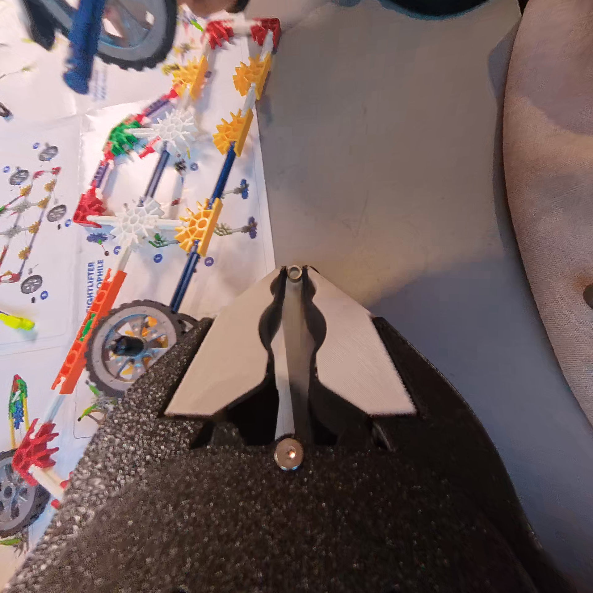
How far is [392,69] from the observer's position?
0.600 ft

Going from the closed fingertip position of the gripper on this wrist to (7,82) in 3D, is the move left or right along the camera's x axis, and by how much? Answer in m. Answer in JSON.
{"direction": "left", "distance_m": 0.264}

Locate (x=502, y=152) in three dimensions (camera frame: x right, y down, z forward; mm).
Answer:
(134, -93, 161)

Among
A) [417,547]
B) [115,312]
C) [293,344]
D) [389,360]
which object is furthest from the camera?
[293,344]

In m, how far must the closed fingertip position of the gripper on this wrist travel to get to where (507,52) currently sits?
0.216

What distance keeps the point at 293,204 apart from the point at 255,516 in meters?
0.164

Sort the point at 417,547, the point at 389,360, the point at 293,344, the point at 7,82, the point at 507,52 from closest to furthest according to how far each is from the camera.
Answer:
the point at 417,547 → the point at 389,360 → the point at 293,344 → the point at 507,52 → the point at 7,82

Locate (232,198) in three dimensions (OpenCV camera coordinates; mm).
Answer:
(-46, -70, 178)

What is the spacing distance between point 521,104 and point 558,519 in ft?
0.742

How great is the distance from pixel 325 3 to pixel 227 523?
1.054ft

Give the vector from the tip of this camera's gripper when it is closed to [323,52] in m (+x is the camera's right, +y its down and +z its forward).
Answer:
(0.021, -0.175, 0.040)

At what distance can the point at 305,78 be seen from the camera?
0.191m

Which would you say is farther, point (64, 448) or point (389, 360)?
point (64, 448)

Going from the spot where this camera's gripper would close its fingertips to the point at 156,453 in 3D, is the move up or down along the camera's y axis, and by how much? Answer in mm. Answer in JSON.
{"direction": "down", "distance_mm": 49}

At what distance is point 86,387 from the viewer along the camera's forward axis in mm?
161

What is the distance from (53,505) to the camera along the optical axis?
143 mm

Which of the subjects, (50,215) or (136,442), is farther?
(50,215)

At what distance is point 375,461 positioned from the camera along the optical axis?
0.051m

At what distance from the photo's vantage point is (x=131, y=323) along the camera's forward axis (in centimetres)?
11.9

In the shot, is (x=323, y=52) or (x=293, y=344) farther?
(x=323, y=52)

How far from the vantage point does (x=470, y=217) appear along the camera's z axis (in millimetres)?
156

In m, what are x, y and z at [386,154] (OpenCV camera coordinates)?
(0.062, -0.098, 0.171)

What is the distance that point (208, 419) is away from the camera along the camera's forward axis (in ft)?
0.205

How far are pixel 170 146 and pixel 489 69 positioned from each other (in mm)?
230

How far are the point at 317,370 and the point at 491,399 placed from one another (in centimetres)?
12.0

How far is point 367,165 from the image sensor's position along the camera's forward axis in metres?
0.171

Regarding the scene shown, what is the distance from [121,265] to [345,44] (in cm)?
23.2
